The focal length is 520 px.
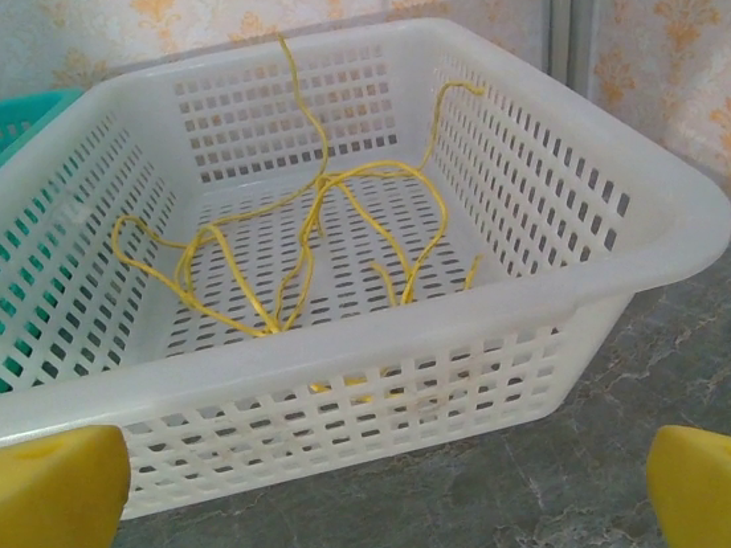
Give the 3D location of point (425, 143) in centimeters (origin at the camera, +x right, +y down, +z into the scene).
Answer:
(4.8, -10.4, 40.7)

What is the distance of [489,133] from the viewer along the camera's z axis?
0.939ft

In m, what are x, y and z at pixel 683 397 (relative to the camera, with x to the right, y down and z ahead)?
(0.134, 0.052, 0.213)

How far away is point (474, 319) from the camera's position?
0.392 feet

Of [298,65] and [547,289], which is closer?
[547,289]

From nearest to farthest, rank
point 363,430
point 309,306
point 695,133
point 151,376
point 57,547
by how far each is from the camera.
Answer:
point 57,547, point 151,376, point 363,430, point 309,306, point 695,133

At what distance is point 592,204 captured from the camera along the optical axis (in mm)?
193

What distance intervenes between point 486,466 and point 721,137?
305 mm

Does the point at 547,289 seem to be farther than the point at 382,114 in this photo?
No

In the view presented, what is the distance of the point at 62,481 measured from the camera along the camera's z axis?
8.0cm

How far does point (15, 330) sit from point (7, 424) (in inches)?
4.27

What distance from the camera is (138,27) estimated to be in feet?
1.351

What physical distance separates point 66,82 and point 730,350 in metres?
0.491

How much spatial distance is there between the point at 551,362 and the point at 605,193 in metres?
0.067

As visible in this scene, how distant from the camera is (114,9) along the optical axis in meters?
0.402

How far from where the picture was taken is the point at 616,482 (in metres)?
0.190

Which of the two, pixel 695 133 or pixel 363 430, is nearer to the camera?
pixel 363 430

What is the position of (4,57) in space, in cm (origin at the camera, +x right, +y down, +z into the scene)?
(-28.0, -16.8, 40.4)

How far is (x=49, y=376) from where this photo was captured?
0.702ft

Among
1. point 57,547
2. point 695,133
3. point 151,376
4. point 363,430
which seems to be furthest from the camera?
point 695,133

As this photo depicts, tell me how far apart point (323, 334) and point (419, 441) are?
0.095 m

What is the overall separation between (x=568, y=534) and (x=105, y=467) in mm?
156

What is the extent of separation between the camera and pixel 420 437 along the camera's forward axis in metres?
0.196
